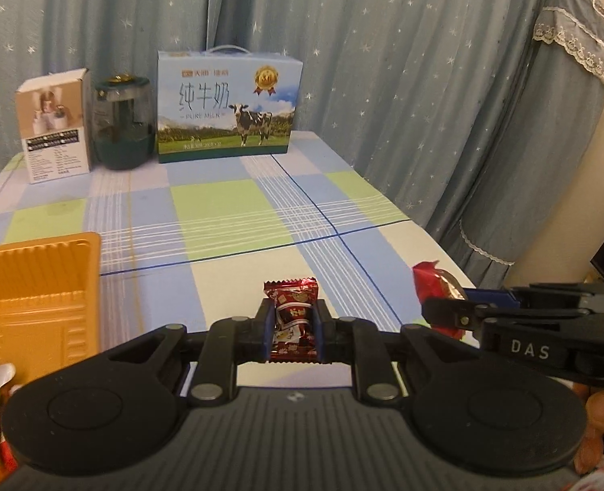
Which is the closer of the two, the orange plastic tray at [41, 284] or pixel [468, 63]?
orange plastic tray at [41, 284]
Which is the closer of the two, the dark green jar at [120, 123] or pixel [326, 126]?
dark green jar at [120, 123]
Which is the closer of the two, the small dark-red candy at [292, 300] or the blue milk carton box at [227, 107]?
small dark-red candy
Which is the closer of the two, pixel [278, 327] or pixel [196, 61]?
pixel [278, 327]
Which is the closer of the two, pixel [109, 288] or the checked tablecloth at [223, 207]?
pixel [109, 288]
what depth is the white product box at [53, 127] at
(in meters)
0.354
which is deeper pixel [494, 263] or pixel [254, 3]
pixel [494, 263]
